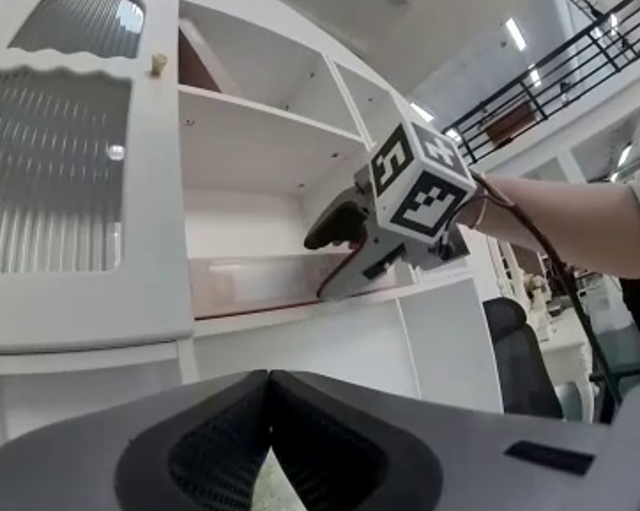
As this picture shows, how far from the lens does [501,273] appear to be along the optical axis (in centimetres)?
164.1

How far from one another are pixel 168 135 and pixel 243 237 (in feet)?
1.009

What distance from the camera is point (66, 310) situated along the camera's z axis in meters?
0.139

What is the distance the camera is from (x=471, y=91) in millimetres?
4445

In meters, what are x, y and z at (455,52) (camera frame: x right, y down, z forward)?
(2.411, -3.351, 3.678)

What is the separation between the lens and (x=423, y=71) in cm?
393.1

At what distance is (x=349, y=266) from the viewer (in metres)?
0.275

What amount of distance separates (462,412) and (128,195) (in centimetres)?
26.2

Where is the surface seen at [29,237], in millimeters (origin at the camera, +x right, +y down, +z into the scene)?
(-225, -11, 135)

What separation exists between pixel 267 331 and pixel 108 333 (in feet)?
1.215

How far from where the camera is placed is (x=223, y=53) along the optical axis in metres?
0.480

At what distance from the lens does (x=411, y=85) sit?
4.115 meters

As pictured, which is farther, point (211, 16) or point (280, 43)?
point (280, 43)

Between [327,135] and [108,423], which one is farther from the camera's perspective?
[327,135]

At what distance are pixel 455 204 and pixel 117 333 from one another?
28.5cm

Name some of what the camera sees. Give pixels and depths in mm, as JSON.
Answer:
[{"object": "box", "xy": [241, 285], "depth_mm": 250}]

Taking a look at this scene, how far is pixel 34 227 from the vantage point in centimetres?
13.9

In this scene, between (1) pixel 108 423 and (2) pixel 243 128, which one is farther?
(2) pixel 243 128
